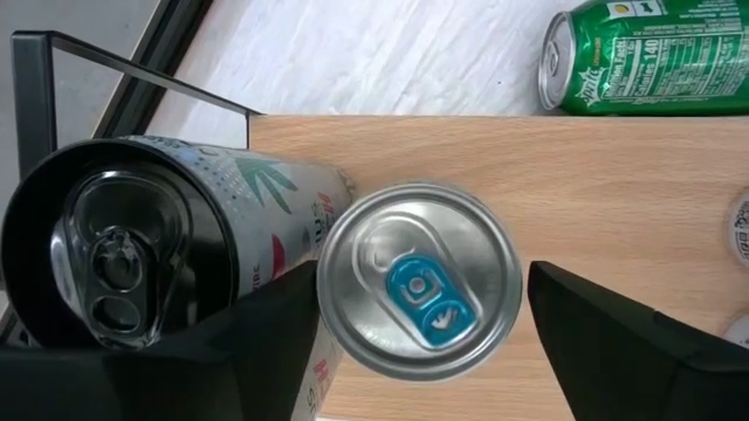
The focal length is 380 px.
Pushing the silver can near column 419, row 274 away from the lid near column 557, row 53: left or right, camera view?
Left.
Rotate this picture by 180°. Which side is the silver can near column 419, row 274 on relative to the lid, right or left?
Right.
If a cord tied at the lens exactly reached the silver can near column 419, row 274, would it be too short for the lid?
Yes.
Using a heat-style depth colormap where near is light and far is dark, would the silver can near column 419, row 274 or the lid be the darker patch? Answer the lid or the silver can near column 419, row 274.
The lid.
